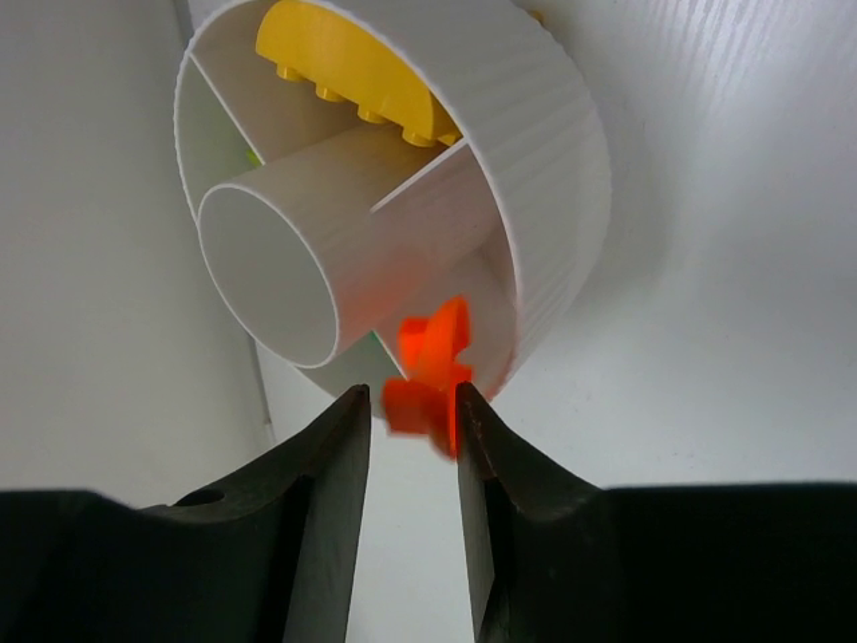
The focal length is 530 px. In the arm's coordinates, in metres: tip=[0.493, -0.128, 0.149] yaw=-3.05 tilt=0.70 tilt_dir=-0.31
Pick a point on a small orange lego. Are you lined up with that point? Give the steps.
Small orange lego: pixel (421, 401)
Going straight down, the gripper lands at: (412, 393)
Offset right in the picture ≈ 0.008 m
Offset up in the picture ≈ 0.005 m
Picture right, in the arm's axes = (cos(yaw), sin(yaw)) = (cos(-3.05), sin(-3.05)) = (-0.996, -0.091)
Picture up, in the arm's axes = (-sin(yaw), cos(yaw)) = (0.091, -0.996)
Move = offset right × picture right + offset up × picture up = 0.008 × (-0.996, -0.091) + 0.005 × (0.091, -0.996) = (-0.008, -0.006) m
Goal = tip + move = (0.493, -0.128) + (-0.008, -0.006) = (0.485, -0.134) m
Length of the move = √((-0.008)² + (-0.006)²) = 0.010 m
Lined up (within 0.02 m)? 0.010 < 0.02, so yes
